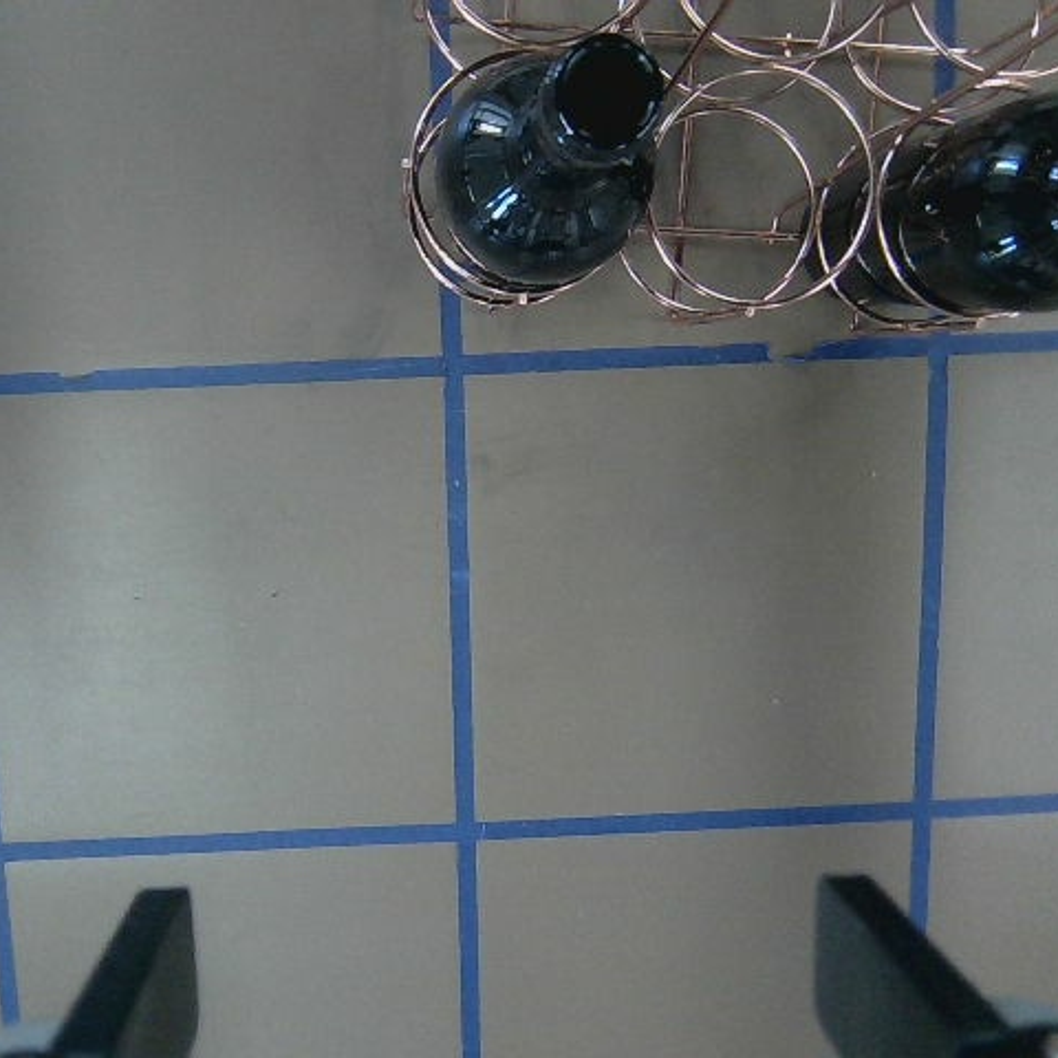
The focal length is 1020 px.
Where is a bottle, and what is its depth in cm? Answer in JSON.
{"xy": [545, 142], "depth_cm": 26.0}
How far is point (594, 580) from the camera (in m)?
0.509
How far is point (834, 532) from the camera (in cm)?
50.7
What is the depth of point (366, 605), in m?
0.509
